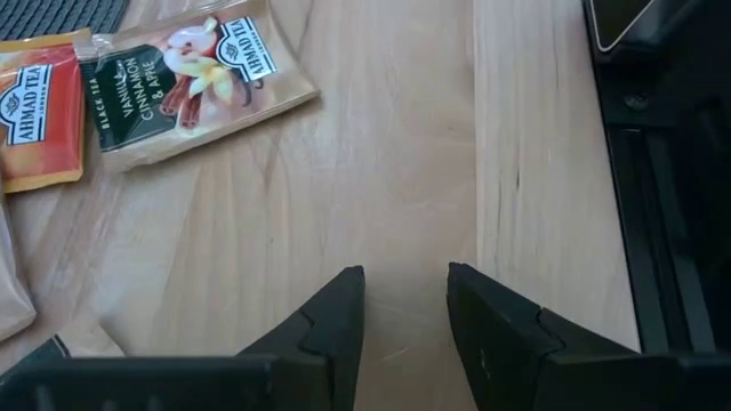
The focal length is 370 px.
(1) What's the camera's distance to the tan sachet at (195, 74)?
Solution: 13.8 cm
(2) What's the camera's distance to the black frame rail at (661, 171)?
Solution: 11.9 cm
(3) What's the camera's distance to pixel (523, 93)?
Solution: 13.5 cm
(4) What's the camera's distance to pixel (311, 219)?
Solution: 12.0 cm
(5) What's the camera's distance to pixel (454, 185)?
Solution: 12.3 cm
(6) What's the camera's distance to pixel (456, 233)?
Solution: 11.7 cm
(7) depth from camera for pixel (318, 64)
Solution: 14.3 cm
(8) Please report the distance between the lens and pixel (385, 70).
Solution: 14.1 cm
